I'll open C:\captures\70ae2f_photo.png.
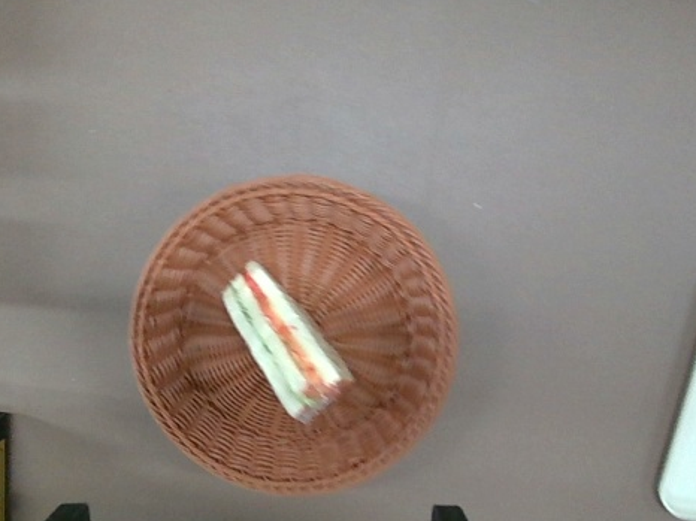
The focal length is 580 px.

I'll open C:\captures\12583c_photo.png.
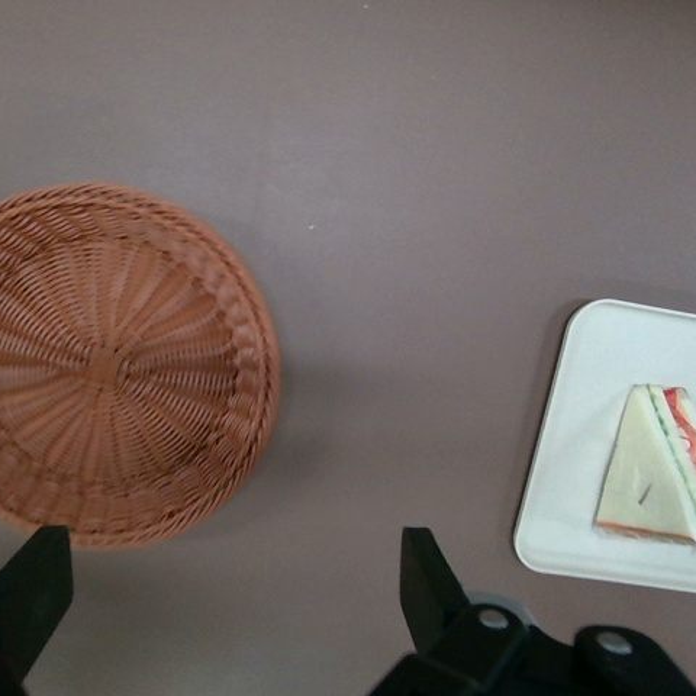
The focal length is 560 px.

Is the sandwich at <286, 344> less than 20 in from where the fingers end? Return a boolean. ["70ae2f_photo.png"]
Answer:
true
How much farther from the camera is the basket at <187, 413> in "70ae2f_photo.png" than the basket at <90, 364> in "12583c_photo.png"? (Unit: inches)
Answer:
3.1 in
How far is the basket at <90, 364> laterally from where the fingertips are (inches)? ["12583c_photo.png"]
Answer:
left: 5.9 in
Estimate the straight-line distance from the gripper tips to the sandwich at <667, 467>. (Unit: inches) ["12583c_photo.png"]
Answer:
17.7 in
